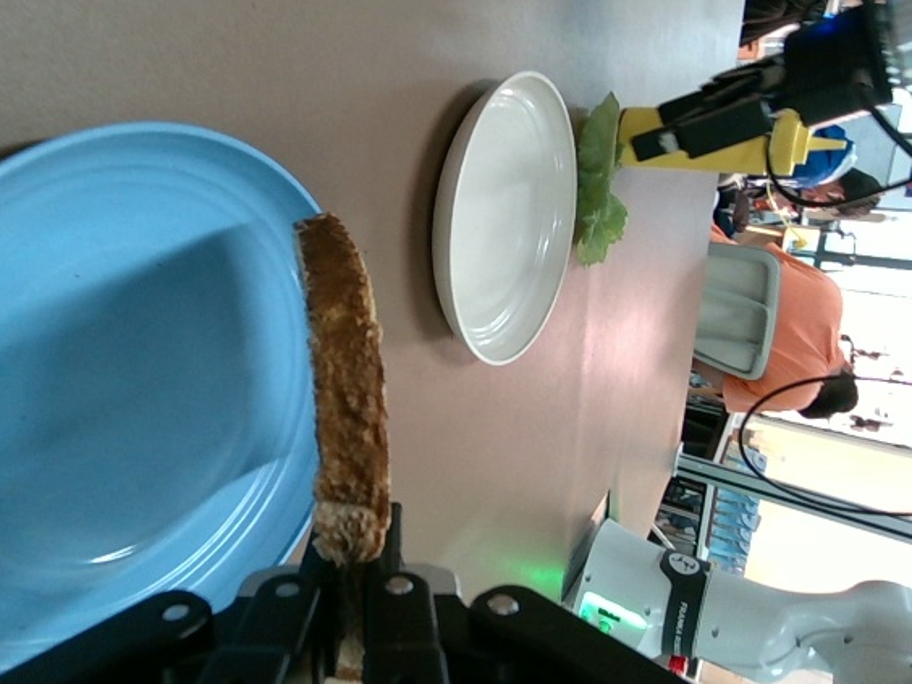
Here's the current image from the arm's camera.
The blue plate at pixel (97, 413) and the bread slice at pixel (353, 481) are 0.132 metres apart.
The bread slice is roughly 0.014 metres across.
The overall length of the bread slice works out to 0.083 metres.
